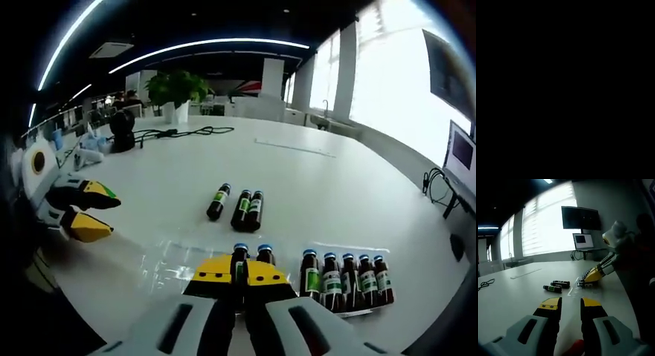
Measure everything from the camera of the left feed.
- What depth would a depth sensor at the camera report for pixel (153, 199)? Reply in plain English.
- Relative to the camera, pixel (153, 199) sits at a depth of 22 centimeters.
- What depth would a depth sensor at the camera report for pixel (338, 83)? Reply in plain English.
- Relative to the camera, pixel (338, 83) sits at a depth of 188 centimeters.
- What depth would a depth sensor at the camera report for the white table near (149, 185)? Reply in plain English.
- Relative to the camera, the white table near (149, 185) sits at a depth of 25 centimeters.
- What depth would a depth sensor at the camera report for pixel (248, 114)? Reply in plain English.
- Relative to the camera, pixel (248, 114) sits at a depth of 144 centimeters.
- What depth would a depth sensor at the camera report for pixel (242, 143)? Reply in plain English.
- Relative to the camera, pixel (242, 143) sits at a depth of 50 centimeters.
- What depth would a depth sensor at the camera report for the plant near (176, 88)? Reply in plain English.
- Relative to the camera, the plant near (176, 88) sits at a depth of 63 centimeters.
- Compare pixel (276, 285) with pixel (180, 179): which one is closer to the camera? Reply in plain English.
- Looking at pixel (276, 285) and pixel (180, 179), the camera sits closer to pixel (276, 285).
